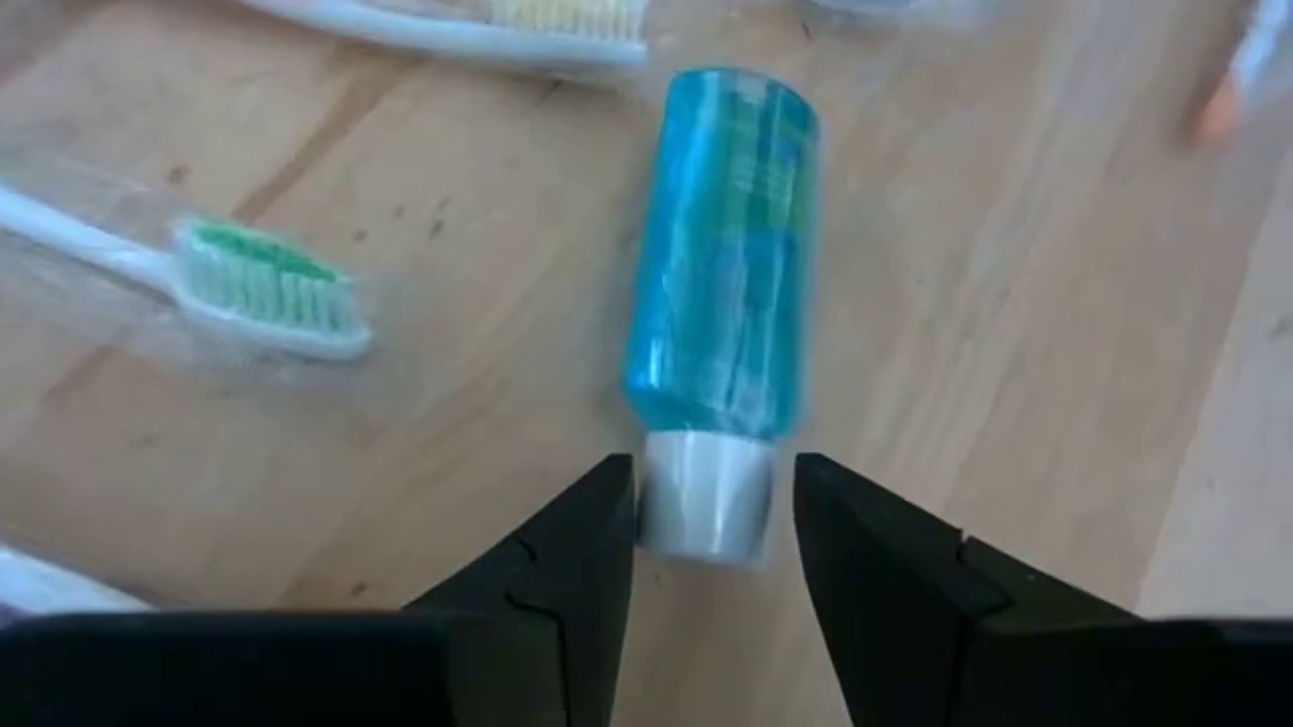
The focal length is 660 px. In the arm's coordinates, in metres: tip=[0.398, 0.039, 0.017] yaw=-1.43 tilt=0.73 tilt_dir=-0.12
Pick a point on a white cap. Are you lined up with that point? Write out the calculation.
White cap: at (706, 495)
Spot straight below the gripper: (712, 479)
Offset right in the picture: about -0.003 m
Offset up in the picture: about -0.004 m
Picture right, in the arm's axes = (cos(yaw), sin(yaw)) = (cos(-1.43), sin(-1.43)) = (0.140, -0.990)
Picture up, in the arm's axes = (-sin(yaw), cos(yaw)) = (0.990, 0.140)
Move = offset right * picture right + offset up * picture up = -0.003 * (0.140, -0.990) + (-0.004) * (0.990, 0.140) = (-0.004, 0.002) m
New position = tip + move = (0.398, 0.039) + (-0.004, 0.002) = (0.394, 0.041) m
Distance to move = sqrt((-0.004)^2 + 0.002^2) = 0.004 m
Lined up (within 0.02 m)? 0.004 < 0.02, so yes
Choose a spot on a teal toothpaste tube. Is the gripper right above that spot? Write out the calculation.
Teal toothpaste tube: at (722, 241)
Spot straight below the gripper: (712, 479)
Offset right in the picture: about -0.002 m
Offset up in the picture: about 0.036 m
Picture right, in the arm's axes = (cos(yaw), sin(yaw)) = (cos(-1.43), sin(-1.43)) = (0.140, -0.990)
Picture up, in the arm's axes = (-sin(yaw), cos(yaw)) = (0.990, 0.140)
Move = offset right * picture right + offset up * picture up = -0.002 * (0.140, -0.990) + 0.036 * (0.990, 0.140) = (0.035, 0.007) m
New position = tip + move = (0.398, 0.039) + (0.035, 0.007) = (0.433, 0.046) m
Distance to move = sqrt(0.035^2 + 0.007^2) = 0.036 m
Lined up (within 0.02 m)? 0.036 >= 0.02, so no
